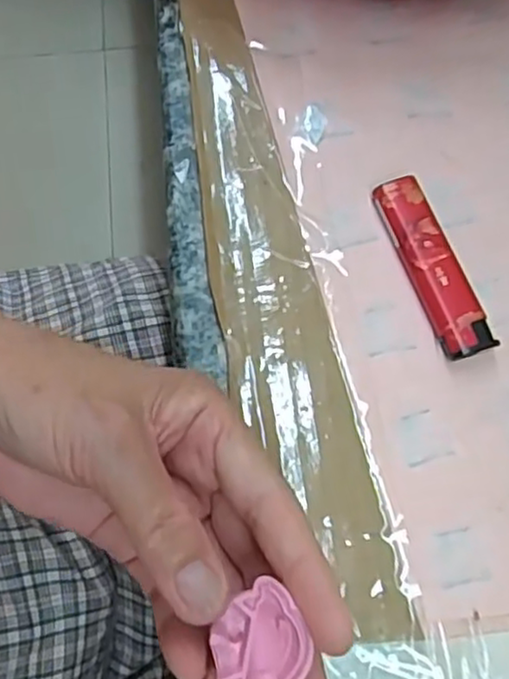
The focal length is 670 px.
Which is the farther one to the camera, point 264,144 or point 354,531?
point 264,144

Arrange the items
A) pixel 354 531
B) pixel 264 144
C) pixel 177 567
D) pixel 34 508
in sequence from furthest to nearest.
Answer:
pixel 264 144 → pixel 354 531 → pixel 34 508 → pixel 177 567

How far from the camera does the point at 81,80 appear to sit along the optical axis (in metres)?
1.187

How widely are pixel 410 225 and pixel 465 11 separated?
0.115 m

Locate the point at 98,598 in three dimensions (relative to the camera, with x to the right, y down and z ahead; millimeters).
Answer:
(-84, 134, 353)

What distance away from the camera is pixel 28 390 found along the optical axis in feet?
0.660

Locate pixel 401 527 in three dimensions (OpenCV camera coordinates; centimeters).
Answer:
(5.1, 6.7, 25.8)

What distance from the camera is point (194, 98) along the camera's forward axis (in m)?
0.293

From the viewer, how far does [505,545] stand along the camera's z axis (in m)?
0.260

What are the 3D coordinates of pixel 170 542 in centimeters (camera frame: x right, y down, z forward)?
(-2.5, 5.7, 19.3)

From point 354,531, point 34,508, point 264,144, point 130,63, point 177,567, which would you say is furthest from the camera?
point 130,63

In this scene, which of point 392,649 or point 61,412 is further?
point 392,649

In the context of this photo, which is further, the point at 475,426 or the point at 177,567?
the point at 475,426

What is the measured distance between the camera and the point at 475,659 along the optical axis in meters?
0.250

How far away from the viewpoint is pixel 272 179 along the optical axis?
0.937ft

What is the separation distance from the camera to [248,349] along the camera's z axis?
26.7 cm

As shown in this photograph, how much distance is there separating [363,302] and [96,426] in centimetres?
12.6

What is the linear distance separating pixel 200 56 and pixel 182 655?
0.239 m

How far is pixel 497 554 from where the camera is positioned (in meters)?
0.259

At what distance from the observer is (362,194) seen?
0.934 ft

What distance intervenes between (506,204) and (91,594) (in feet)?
0.897

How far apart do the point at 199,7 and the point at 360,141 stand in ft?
0.335
